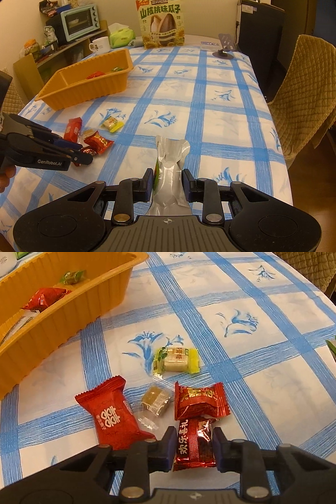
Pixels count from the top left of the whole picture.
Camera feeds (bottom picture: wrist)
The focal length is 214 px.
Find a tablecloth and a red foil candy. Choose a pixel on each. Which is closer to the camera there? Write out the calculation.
Tablecloth: pixel (258, 319), depth: about 26.1 cm
Red foil candy: pixel (201, 403), depth: about 17.1 cm
Depths: 17.1 < 26.1
Closer to the camera: red foil candy
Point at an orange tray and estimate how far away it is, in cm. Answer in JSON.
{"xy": [87, 293], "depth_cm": 18.9}
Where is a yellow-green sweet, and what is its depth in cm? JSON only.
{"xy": [177, 360], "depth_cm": 20.0}
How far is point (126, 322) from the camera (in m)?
0.241
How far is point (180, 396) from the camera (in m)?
0.175
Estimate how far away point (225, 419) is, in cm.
18.3
